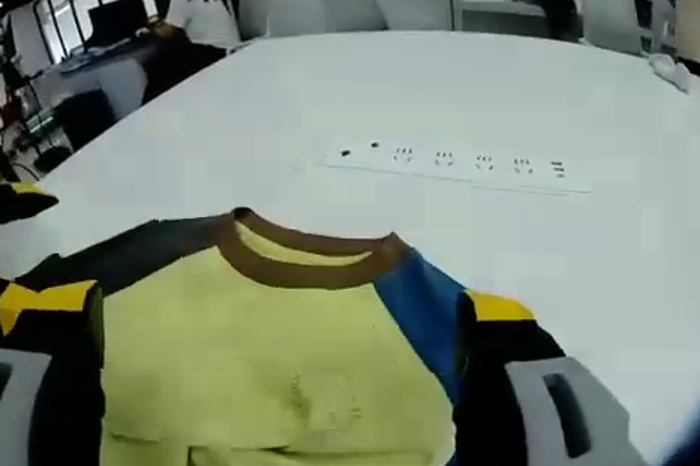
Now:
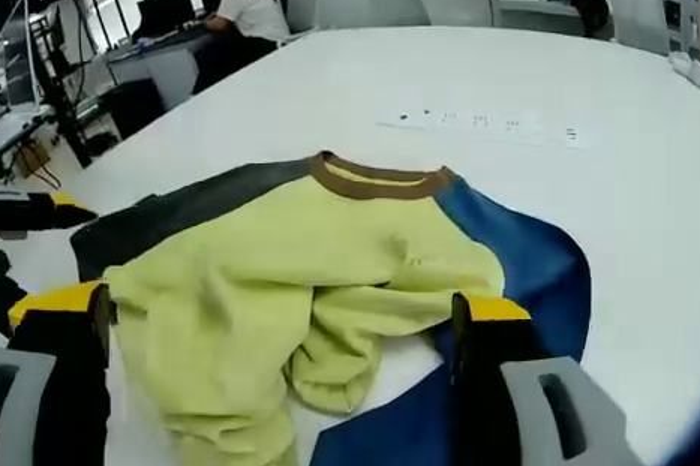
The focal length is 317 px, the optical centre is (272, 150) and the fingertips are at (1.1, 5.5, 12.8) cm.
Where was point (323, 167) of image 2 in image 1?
[234, 233]
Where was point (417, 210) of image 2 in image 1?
[351, 305]
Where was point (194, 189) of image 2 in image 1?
[96, 251]
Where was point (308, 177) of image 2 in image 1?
[212, 250]
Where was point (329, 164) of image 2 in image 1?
[243, 227]
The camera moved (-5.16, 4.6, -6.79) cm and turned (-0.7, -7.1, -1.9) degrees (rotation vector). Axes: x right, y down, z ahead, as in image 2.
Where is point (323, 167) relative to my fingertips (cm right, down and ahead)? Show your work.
Match in image 1: (234, 233)
Lens distortion: small
Without the rotation = (234, 233) rotated by (0.7, 7.1, 1.9) degrees = (271, 228)
Disparity in y = 228 - 167 = 61 px
Pixels from centre = 228 - 150 = 78 px
Depth = (focal length * move down - pixels from centre * move ahead) / disparity = (317 * 4.6 - 78 * (-6.79)) / 61 = (1458.2 - (-529.62)) / 61 = 1987.82 / 61 = 32.6 cm
Right of the camera = (x - centre x) * depth / focal length = (323 - 272) * 32.6 / 317 = 5.2 cm
Down from the camera = (y - centre y) * depth / focal length = (167 - 150) * 32.6 / 317 = 1.7 cm
Offset = (right, down, depth) - fingertips = (5.2, 1.7, 32.6) - (1.1, 5.5, 12.8) = (4.1, -3.8, 19.8) cm
Between the fingers? no
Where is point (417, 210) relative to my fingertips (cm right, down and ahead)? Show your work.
Match in image 1: (351, 305)
Lens distortion: too large to triangulate
Depth ≈ 23.4 cm
Right of the camera ≈ 11.7 cm
Down from the camera ≈ 4.9 cm
Offset = (right, down, depth) - fingertips = (11.7, 4.9, 23.4) - (1.1, 5.5, 12.8) = (10.6, -0.6, 10.6) cm
Between the fingers? no
